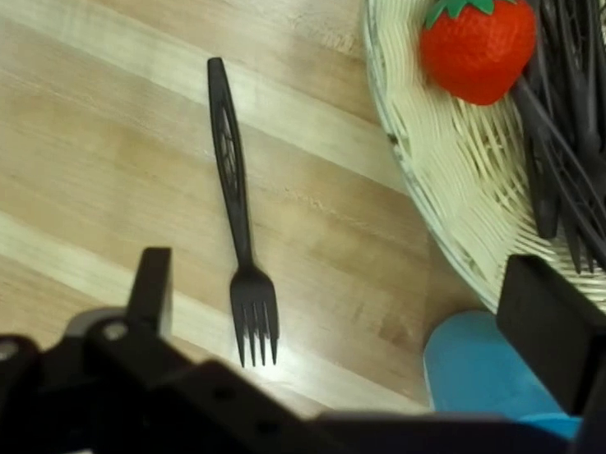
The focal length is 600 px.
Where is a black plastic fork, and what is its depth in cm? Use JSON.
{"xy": [253, 293], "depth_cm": 33.7}
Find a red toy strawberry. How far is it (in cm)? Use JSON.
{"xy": [479, 48], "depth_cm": 24.4}
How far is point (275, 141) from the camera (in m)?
0.32
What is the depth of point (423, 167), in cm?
27.4
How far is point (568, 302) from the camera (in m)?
0.13
